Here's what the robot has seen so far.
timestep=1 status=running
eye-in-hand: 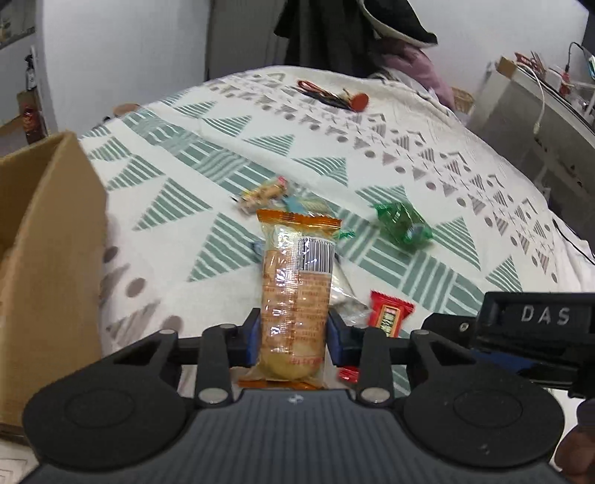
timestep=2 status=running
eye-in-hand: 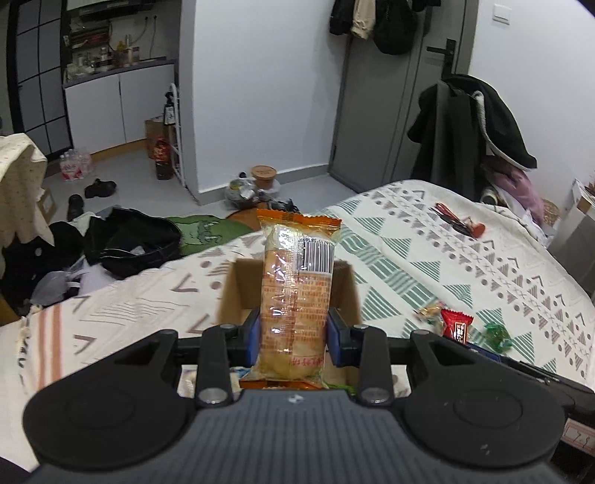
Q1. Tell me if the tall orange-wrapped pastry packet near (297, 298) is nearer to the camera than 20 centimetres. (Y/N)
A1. Y.

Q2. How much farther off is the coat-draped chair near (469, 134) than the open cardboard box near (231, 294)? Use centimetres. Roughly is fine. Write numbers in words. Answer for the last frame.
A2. Thirty centimetres.

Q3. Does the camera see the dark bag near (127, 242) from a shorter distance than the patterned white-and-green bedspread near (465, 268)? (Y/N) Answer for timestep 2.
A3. N.

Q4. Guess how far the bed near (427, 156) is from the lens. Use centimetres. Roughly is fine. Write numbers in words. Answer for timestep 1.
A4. Thirty-seven centimetres.

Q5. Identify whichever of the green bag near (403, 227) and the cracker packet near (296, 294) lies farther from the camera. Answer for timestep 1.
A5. The green bag.

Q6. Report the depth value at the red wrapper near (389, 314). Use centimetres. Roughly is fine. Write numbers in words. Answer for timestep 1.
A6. Seventeen centimetres.

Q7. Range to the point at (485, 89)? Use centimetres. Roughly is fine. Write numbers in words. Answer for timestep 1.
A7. Forty-two centimetres.

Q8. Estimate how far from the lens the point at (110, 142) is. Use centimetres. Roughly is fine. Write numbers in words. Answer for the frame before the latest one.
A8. Thirty centimetres.

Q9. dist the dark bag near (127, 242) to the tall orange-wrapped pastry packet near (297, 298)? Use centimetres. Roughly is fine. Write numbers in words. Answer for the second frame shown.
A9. Eighty-eight centimetres.

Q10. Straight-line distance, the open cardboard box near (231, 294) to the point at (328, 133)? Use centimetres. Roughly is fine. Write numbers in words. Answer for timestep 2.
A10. One hundred fifty-four centimetres.

